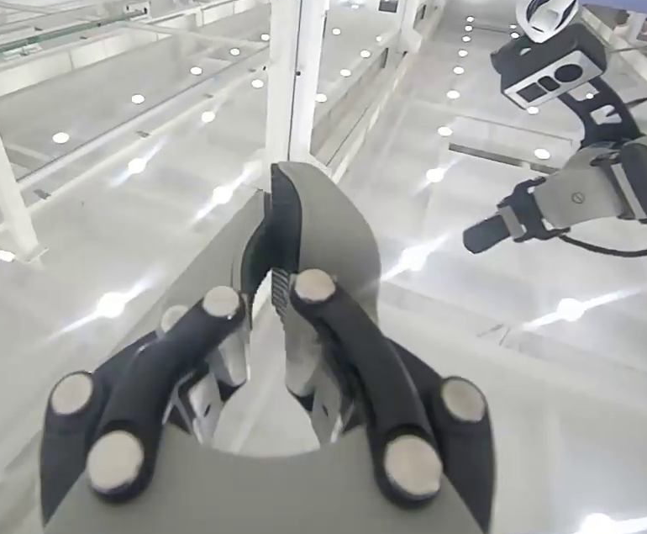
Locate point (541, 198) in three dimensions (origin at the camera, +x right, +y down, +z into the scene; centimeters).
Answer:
(17.5, -5.7, 34.9)

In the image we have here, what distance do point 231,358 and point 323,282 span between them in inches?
0.99

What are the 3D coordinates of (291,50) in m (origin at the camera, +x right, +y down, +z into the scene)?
(-0.334, -2.788, 4.905)

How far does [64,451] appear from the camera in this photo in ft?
0.213

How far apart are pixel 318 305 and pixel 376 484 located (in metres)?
0.032

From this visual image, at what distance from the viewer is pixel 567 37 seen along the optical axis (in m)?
0.306

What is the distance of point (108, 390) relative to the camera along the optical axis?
76 mm

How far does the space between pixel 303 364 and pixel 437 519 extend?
0.125 ft

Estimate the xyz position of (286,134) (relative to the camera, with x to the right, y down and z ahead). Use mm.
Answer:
(-419, -1789, 5327)

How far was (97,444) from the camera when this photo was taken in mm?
60

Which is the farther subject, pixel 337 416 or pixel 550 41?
pixel 550 41

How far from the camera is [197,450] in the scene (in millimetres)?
66

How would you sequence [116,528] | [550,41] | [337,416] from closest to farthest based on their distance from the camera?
[116,528], [337,416], [550,41]

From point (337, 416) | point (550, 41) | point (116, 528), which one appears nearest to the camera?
point (116, 528)

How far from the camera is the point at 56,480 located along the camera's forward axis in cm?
6.2

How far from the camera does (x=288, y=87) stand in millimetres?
5063

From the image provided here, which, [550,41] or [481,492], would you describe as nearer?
[481,492]

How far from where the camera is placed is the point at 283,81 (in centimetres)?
503.8

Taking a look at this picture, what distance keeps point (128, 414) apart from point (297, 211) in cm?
6.0

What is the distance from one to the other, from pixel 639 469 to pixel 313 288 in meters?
4.771

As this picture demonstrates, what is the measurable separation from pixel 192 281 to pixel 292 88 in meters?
5.510

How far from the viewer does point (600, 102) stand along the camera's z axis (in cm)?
33.6
